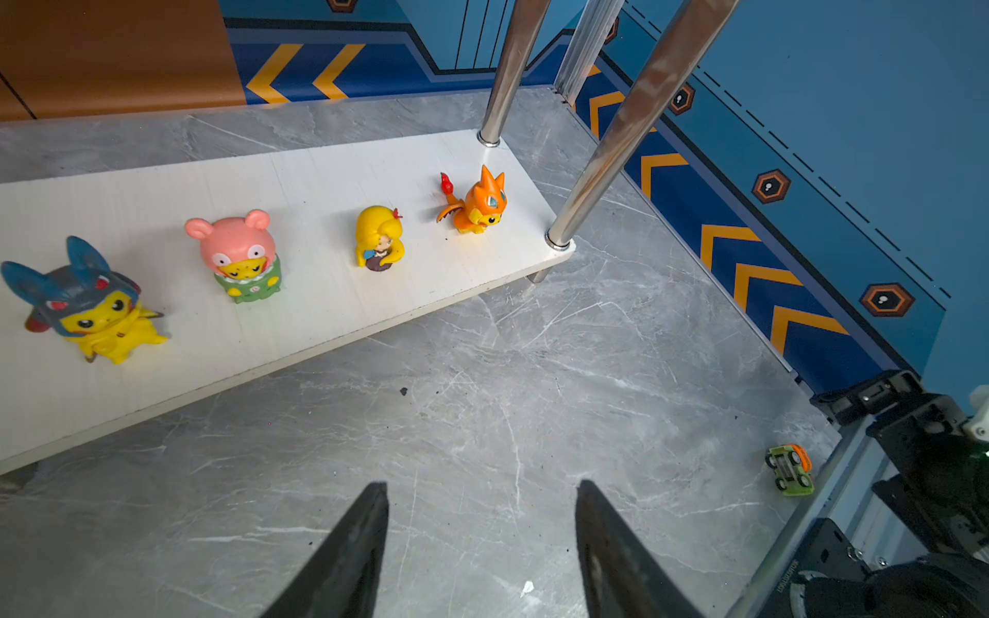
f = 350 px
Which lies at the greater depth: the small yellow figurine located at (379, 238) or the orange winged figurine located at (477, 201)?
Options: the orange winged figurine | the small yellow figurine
the orange winged figurine
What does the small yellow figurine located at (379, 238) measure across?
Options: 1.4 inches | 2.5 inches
1.4 inches
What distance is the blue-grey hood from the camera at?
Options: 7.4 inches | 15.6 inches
7.4 inches
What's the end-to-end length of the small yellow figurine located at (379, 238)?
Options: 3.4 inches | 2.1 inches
2.1 inches
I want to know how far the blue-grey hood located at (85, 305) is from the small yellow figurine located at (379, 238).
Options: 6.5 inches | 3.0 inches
6.5 inches
